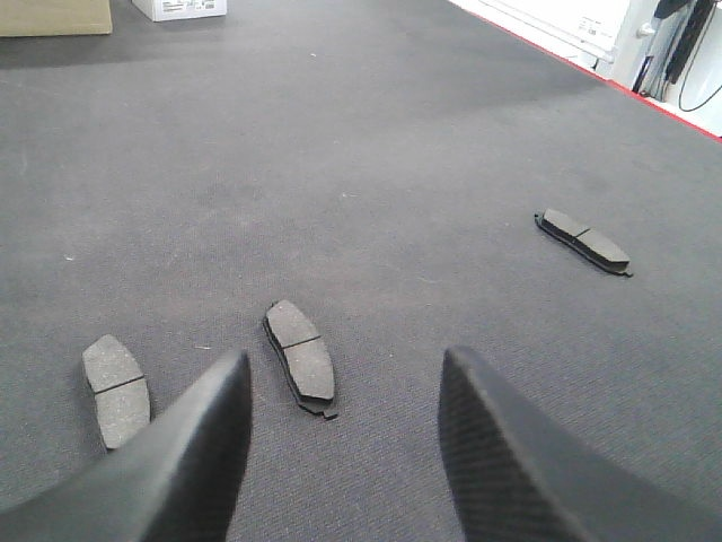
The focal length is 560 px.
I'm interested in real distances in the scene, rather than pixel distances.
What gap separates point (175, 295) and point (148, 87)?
1.368 ft

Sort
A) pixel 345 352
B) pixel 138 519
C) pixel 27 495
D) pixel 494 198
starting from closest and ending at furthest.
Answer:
pixel 138 519 < pixel 27 495 < pixel 345 352 < pixel 494 198

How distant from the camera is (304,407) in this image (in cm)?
39.2

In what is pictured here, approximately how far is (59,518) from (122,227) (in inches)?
19.48

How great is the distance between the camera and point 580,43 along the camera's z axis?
3.465 ft

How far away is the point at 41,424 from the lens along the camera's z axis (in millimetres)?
363

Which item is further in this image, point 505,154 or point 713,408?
point 505,154

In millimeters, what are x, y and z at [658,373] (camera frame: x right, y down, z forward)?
(256, 102, 457)

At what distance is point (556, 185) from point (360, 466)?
450 millimetres

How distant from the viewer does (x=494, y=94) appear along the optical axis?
2.885 ft

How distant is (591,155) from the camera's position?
74.6cm

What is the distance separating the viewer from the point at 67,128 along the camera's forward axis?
65.8 centimetres

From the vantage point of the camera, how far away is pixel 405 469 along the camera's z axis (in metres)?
0.368

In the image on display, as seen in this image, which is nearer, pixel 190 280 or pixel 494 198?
pixel 190 280

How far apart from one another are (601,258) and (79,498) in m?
0.558

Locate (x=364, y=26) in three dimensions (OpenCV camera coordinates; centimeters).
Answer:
(3.8, -42.6, 107.4)

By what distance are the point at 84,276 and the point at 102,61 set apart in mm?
471

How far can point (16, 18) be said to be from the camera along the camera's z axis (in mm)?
828

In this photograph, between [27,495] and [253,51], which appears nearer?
[27,495]

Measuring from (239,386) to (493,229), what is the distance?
0.508 metres

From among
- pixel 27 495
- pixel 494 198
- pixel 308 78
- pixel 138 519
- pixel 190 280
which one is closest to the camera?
pixel 138 519

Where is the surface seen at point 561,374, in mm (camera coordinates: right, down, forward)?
(172, 101, 444)

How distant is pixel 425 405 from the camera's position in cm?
40.7
